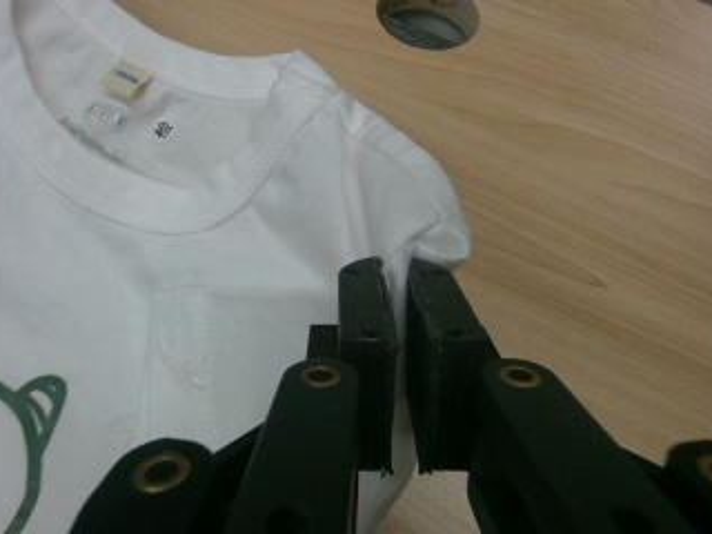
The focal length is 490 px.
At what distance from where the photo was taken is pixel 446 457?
0.077 meters

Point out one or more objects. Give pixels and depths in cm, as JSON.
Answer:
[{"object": "shoulder fabric", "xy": [412, 210], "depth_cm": 12.1}]

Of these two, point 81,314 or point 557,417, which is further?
point 81,314

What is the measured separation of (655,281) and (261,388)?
0.146 m

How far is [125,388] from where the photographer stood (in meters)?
0.133

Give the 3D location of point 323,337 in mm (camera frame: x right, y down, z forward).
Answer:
(-6, 12, 86)

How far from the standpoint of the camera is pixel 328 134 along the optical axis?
13.9 centimetres

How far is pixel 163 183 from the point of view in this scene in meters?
0.160

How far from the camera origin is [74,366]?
0.136 meters

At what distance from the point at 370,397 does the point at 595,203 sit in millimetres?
152

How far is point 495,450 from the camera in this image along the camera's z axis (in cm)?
6.8

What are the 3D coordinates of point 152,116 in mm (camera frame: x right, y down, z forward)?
(-73, -54, 172)

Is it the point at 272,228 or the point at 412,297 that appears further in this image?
the point at 272,228

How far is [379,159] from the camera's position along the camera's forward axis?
0.436 feet

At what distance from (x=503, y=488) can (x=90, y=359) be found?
0.395ft

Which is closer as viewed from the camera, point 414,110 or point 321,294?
point 321,294

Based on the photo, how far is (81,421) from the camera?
0.127m

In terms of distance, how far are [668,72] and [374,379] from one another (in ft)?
0.756
